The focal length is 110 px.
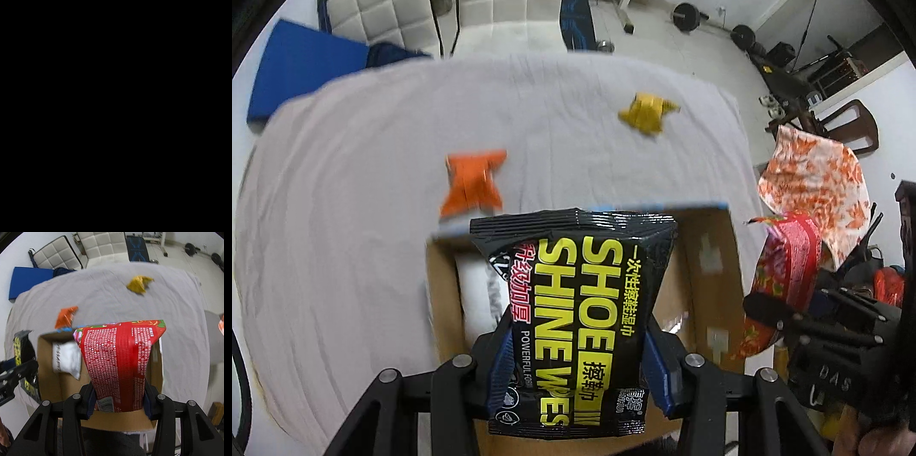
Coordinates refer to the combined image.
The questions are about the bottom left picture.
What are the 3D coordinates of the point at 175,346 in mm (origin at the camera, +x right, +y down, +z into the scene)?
(206, 7, 299)

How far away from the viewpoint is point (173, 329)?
30.7cm

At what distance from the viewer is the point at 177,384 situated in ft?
0.919

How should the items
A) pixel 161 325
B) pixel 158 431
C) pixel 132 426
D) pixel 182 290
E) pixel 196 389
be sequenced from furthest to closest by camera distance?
pixel 182 290, pixel 196 389, pixel 132 426, pixel 161 325, pixel 158 431

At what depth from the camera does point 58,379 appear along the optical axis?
35.0 cm

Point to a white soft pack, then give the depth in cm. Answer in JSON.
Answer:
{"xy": [66, 359], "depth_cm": 30.2}

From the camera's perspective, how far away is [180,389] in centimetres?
27.5

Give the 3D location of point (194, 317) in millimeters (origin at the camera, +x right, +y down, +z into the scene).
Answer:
(298, -104, 293)

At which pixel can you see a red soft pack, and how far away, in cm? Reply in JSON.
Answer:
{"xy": [119, 356], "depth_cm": 7.2}

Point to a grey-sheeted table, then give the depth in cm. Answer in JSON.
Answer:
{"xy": [179, 318], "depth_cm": 30.6}

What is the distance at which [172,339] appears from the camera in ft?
0.998

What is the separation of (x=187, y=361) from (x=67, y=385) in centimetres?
43.1

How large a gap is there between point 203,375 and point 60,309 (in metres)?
0.630

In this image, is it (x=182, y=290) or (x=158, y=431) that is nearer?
(x=158, y=431)

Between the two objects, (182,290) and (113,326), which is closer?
(113,326)

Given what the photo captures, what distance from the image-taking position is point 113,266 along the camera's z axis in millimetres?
379

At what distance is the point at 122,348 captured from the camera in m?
0.070

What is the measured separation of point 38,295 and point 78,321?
0.380 m

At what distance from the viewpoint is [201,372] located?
0.869ft

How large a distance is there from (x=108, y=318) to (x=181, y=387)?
343 mm
